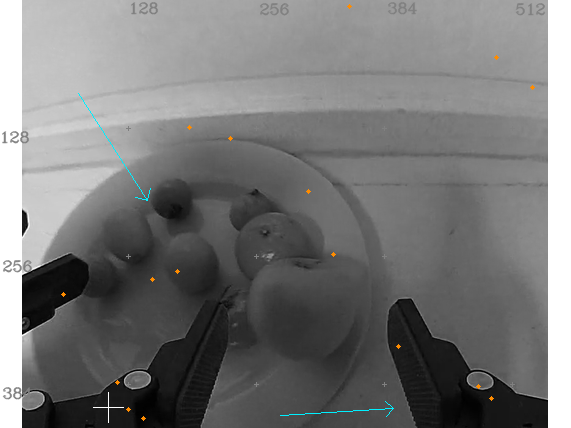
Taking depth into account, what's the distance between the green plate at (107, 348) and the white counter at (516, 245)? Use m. Just about 0.269 m.
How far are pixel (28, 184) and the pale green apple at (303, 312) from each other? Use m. Approximately 0.318 m.
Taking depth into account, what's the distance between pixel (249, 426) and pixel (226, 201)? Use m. About 0.148 m, straight-line.
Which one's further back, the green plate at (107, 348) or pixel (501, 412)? That's the green plate at (107, 348).
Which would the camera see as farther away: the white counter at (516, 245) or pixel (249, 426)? The white counter at (516, 245) is farther.
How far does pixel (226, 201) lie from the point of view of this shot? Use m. The camera is 0.256 m from pixel (226, 201).
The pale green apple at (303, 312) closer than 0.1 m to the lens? No
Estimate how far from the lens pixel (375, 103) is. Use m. About 0.244 m from the camera.
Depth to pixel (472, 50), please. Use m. Approximately 0.210 m.
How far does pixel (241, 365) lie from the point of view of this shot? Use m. Its depth is about 0.189 m.
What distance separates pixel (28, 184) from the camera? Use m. It's roughly 0.314 m from the lens.
